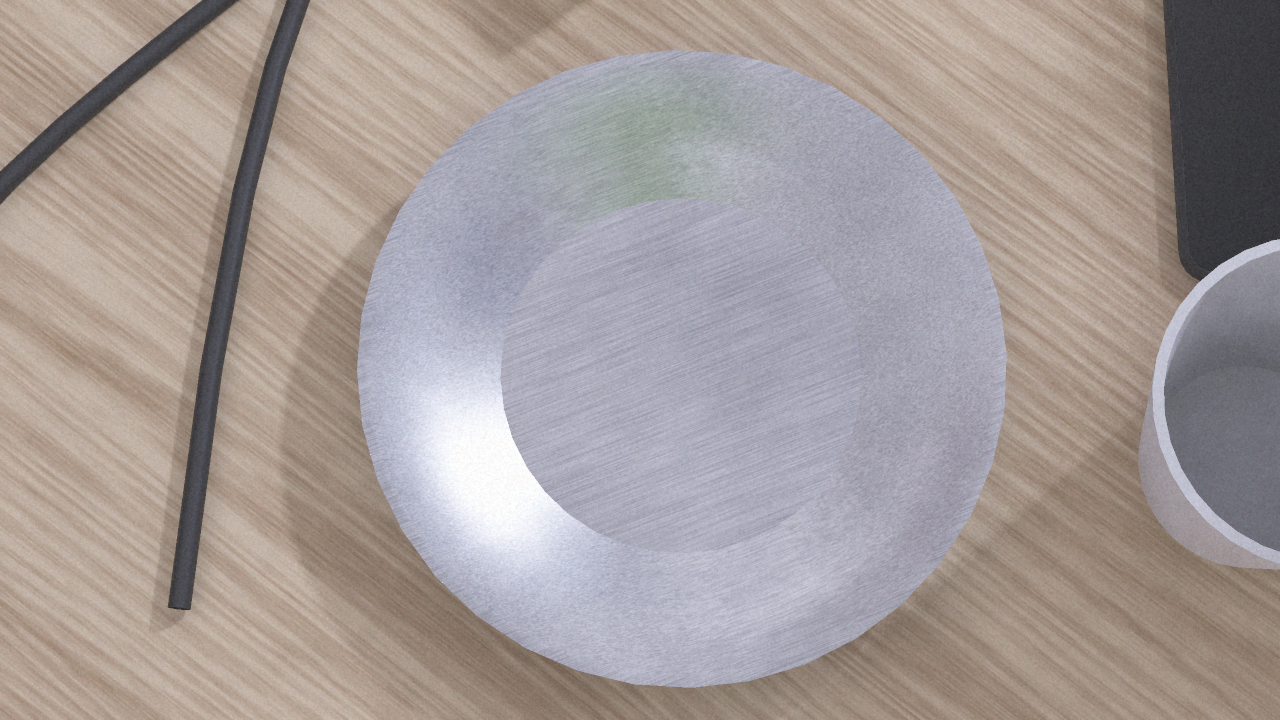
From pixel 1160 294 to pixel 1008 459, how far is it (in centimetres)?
6.8

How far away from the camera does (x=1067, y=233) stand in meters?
0.84

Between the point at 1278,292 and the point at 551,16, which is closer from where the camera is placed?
the point at 1278,292

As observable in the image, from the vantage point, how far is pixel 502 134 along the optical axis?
2.706 ft

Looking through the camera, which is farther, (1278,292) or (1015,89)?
(1015,89)

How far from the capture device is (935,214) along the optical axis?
82.0 cm

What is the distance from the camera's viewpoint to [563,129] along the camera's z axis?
829mm

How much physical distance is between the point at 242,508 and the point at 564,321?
0.357 feet

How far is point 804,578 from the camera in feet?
2.65

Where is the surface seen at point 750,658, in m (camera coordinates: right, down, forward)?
(0.031, 0.084, 0.794)

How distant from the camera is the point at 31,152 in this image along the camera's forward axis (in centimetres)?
83.8

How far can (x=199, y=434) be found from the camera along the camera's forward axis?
0.82m

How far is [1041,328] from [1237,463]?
6.9 centimetres

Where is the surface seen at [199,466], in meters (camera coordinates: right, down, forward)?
(-0.128, 0.031, 0.819)

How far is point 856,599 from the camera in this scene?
0.80 meters

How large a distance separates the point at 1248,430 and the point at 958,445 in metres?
0.09
